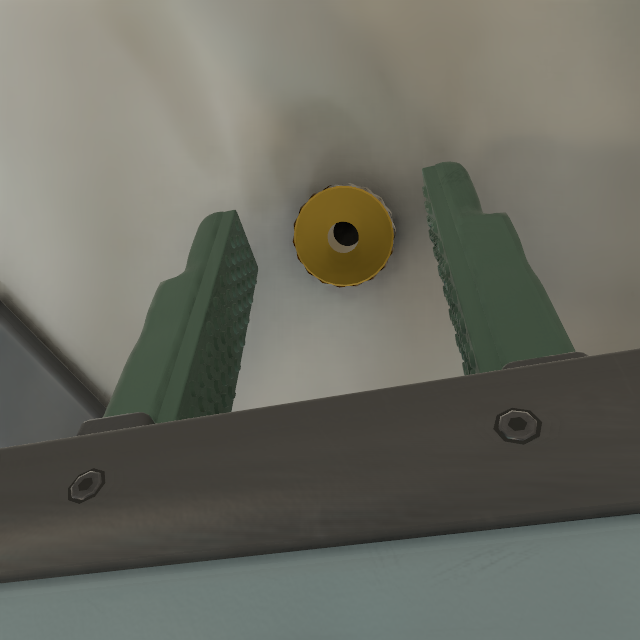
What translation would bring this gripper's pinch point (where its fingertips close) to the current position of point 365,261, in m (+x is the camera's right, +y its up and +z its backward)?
(0.009, -0.010, -0.006)

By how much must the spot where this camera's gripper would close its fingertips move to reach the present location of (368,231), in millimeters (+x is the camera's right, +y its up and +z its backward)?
(9, -2, -4)

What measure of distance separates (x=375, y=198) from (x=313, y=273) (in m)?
0.03

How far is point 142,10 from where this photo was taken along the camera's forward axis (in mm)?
162

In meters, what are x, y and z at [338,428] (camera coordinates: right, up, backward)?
(0.002, -0.013, -0.064)

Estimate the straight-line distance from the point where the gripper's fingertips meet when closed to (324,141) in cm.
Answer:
3.0

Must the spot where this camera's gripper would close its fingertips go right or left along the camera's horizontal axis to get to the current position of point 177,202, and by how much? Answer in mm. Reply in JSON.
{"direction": "left", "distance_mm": 49}

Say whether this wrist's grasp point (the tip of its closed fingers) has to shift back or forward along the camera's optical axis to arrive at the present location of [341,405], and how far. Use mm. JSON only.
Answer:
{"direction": "back", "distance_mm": 83}

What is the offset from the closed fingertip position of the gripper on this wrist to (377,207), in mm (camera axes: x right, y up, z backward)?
(12, 4, -2)

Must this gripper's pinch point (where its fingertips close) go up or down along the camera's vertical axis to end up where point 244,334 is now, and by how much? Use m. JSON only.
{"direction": "down", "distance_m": 0.030}

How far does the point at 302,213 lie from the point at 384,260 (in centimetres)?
2.6

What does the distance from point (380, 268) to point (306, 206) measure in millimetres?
27

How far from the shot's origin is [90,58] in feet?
0.55

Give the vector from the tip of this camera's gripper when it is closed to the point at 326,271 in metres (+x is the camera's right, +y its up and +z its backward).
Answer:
(-0.002, -0.013, -0.009)

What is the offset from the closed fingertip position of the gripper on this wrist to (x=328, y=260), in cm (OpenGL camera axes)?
(-0.2, -1.0, -0.8)

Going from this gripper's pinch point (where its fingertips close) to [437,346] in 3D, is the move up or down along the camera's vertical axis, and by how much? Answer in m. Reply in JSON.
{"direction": "down", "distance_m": 0.035}

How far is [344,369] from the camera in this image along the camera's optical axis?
0.18 meters

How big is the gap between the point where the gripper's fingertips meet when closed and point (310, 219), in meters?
0.009

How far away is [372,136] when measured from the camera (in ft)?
0.53

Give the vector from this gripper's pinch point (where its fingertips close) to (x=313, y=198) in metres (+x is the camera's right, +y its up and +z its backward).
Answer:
(-0.006, 0.007, -0.004)
